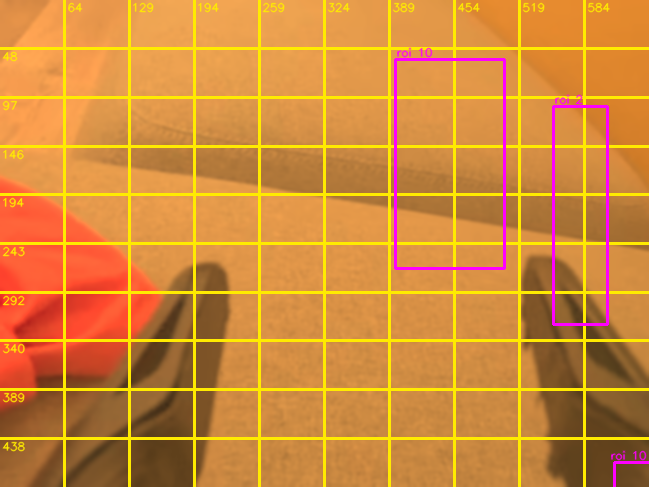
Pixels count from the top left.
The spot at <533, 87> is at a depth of ninety-one centimetres.
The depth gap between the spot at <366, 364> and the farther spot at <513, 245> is fifteen centimetres.
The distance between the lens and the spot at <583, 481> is eight centimetres.
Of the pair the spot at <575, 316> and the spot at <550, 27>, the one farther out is the spot at <550, 27>.
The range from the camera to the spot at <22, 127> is one hundred twenty-eight centimetres.
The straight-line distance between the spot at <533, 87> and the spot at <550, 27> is twenty-six centimetres.
